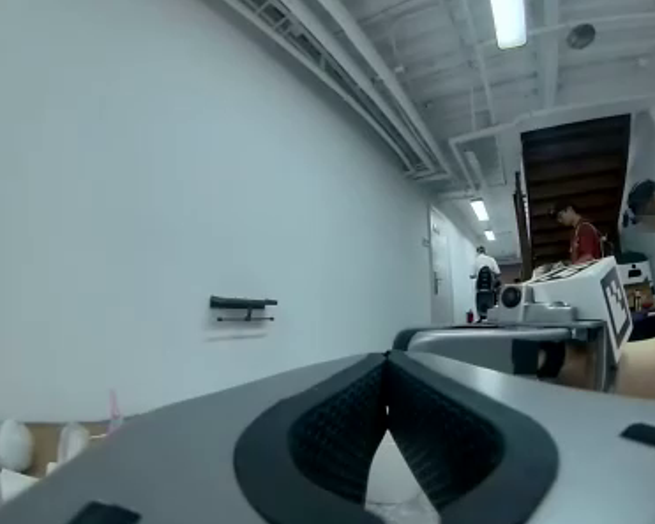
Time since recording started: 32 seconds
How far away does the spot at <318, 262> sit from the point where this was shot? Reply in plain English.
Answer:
Roughly 5.8 ft.
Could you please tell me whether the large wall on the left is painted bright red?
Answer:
No, it isn't.
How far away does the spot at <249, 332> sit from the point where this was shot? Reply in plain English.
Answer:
It's about 4.4 ft away.
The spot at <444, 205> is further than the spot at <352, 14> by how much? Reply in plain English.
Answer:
Close to 8.2 ft.
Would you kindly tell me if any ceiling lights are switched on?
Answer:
Yes, they are on.
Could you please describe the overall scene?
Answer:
This is an indoor space with a long pale wall, exposed pipes overhead and a staircase seen from below at the back right. The dark-padded jaws of a gripper fill the foreground, with a white device bearing a black-and-white marker behind them. A couple of people are visible in the background.
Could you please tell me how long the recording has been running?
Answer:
32 seconds
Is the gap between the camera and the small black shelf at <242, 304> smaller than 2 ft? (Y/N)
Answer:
N.
